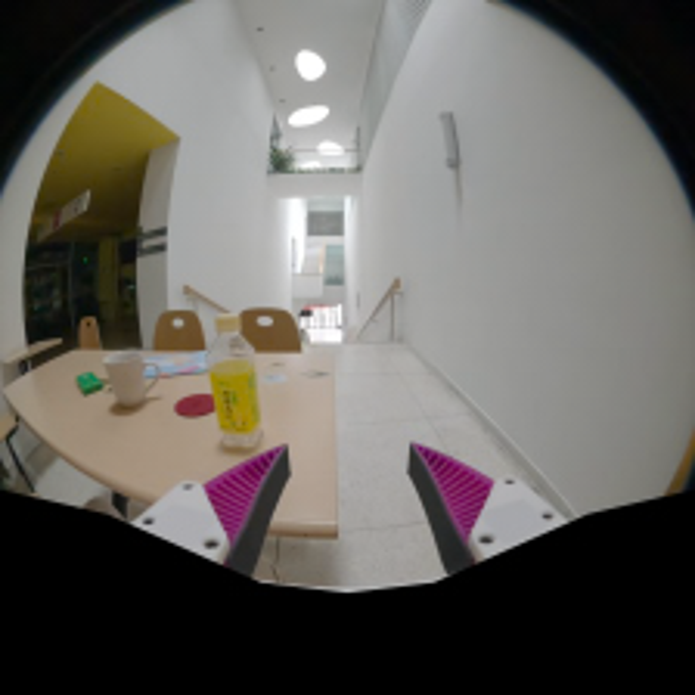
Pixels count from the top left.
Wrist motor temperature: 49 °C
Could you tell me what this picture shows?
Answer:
It shows an open gripper beside a light wooden table with a mug, a bottle with a yellow label and a few small items, in a bright, tall white hallway with chairs and a tiled floor.
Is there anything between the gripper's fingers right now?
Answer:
No, the gripper isn't holding anything.
How much more depth does the white wall at <544, 249> have than the small pale cup at <131, 389>? Answer in a sentence.
Answer:
Relative to the small pale cup at <131, 389>, the white wall at <544, 249> is further back by 0.73 m.
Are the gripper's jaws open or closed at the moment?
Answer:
The gripper is open, with its two fingers spread well apart.
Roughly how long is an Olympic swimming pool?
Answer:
An Olympic swimming pool is 50 metres long.
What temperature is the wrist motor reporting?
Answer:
49 °C
